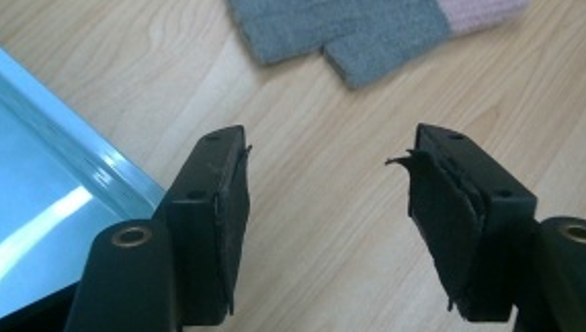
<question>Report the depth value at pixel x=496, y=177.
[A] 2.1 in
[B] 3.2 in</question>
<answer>B</answer>
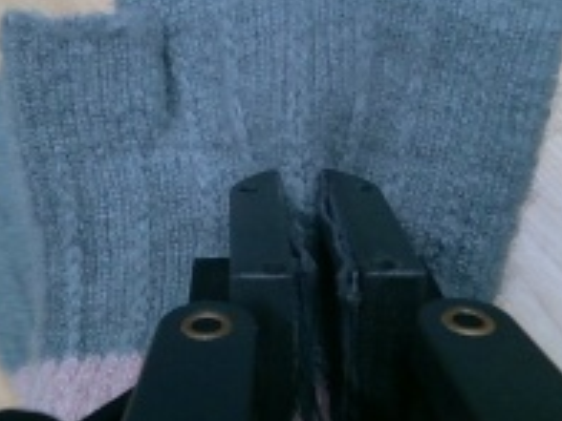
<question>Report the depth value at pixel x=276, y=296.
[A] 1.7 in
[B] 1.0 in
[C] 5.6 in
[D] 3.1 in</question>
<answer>D</answer>
